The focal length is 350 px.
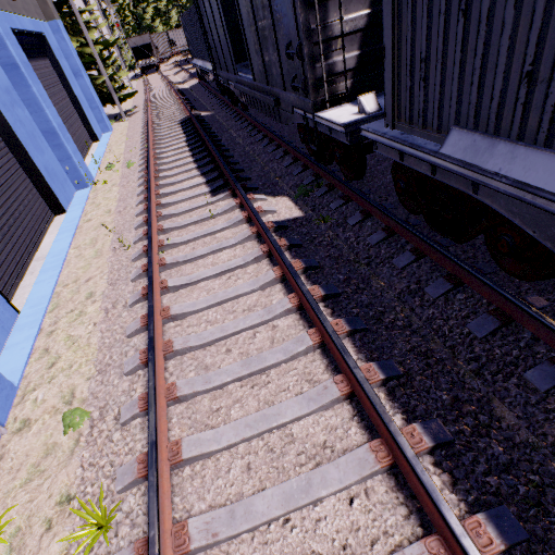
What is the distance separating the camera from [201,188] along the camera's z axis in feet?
30.9

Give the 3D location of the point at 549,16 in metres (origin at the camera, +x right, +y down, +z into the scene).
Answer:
(2.05, -1.95, 2.75)

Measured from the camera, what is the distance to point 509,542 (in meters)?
2.24

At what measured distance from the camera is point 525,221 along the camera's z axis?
338 centimetres

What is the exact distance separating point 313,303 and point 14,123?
9.90 metres

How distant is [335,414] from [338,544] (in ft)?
3.62

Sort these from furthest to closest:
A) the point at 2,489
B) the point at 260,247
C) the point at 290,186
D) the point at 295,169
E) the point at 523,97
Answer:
the point at 295,169 > the point at 290,186 > the point at 260,247 > the point at 2,489 > the point at 523,97

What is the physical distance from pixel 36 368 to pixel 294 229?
476 cm

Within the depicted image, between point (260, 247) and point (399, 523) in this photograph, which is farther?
point (260, 247)

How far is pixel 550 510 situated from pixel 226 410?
9.40ft

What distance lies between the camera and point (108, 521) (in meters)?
2.94

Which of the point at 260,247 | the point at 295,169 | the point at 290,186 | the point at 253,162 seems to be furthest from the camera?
the point at 253,162

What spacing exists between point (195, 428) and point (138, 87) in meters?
43.0

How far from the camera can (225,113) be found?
16.8 metres

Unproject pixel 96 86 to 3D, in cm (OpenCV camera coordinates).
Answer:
(-1107, -1159, 2218)

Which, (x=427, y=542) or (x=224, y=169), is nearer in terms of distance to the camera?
(x=427, y=542)

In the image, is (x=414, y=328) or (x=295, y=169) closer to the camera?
(x=414, y=328)

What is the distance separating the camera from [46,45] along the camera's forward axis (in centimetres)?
1612

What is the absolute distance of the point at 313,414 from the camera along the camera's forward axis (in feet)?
11.3

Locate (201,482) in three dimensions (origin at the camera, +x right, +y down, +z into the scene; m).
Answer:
(-0.70, 1.91, 3.12)

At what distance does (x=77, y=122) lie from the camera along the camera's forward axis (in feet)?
56.1

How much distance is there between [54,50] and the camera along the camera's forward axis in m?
16.7

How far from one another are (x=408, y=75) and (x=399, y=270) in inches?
96.2
